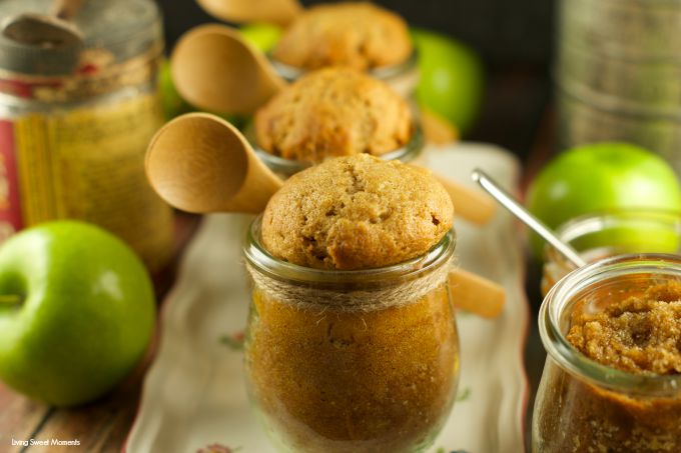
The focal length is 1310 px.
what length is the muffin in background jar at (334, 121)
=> Judging from the image, the muffin in background jar at (334, 121) is about 6.2 cm long.
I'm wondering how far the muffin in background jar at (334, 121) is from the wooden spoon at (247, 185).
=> The distance of the wooden spoon at (247, 185) from the muffin in background jar at (334, 121) is about 5.6 cm.
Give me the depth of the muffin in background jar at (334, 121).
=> Measured from the camera, the muffin in background jar at (334, 121) is 50.2 cm away.
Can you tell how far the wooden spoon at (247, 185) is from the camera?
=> The camera sees the wooden spoon at (247, 185) at a depth of 46.3 cm.
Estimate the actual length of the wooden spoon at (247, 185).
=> At full length, the wooden spoon at (247, 185) measures close to 13.7 cm.
